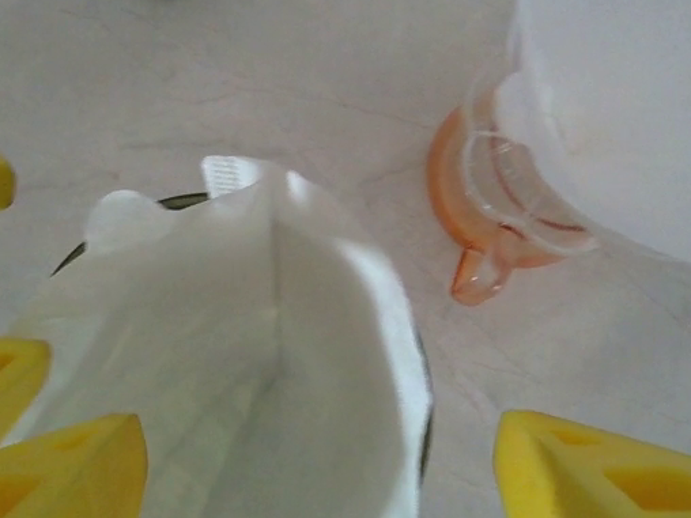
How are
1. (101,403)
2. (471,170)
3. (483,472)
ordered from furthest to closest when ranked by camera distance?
(483,472), (471,170), (101,403)

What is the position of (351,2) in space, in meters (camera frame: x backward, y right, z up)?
(-0.324, 0.004, 0.159)

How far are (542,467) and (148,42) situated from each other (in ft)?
1.08

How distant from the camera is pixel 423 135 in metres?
0.32

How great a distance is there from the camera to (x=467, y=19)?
1.063 feet

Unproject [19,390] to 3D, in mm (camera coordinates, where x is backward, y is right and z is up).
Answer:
(-105, -66, -27)

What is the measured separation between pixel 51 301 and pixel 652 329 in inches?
12.40

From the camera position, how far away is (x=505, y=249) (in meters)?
0.25

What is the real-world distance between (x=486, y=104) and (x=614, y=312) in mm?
163

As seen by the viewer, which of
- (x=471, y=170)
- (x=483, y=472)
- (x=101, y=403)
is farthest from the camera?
(x=483, y=472)

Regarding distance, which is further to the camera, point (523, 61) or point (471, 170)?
point (471, 170)

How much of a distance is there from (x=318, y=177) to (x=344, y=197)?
2.0 cm

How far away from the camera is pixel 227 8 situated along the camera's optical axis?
1.060 ft

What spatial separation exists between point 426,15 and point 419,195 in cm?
11.1

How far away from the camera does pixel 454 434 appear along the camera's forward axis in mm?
315

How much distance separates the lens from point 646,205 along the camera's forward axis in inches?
5.78

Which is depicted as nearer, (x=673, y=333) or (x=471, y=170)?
(x=471, y=170)

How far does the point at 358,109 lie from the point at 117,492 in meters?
0.28

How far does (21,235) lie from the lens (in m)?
0.32

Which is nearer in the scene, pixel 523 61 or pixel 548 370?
pixel 523 61

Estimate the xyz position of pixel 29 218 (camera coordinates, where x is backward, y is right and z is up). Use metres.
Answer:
(-0.317, -0.196, 0.025)

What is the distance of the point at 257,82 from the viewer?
322 mm

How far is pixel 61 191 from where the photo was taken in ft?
1.04
